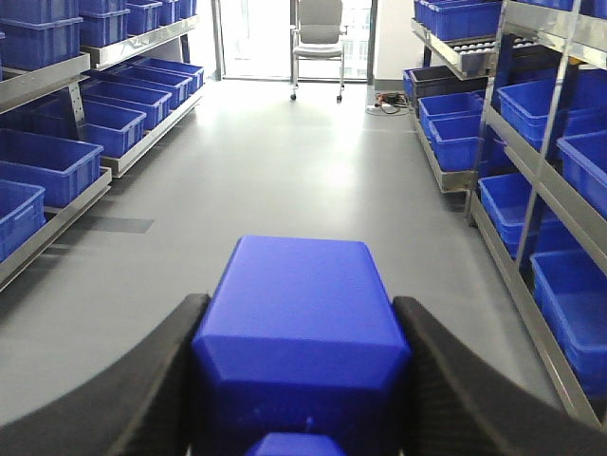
* **the spot at pixel <561, 315> or the spot at pixel <185, 161> farther away:** spot at pixel <185, 161>
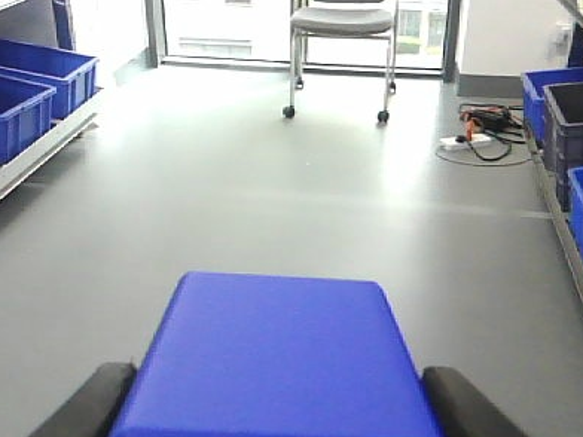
* **the spot at pixel <420, 191> or the spot at pixel <405, 257> farther away:** spot at pixel <420, 191>
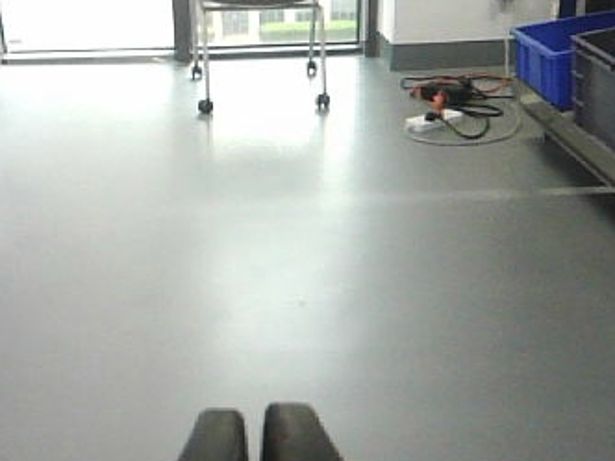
* **the spot at pixel <130, 202> or the spot at pixel <189, 447> farther away:** spot at pixel <130, 202>
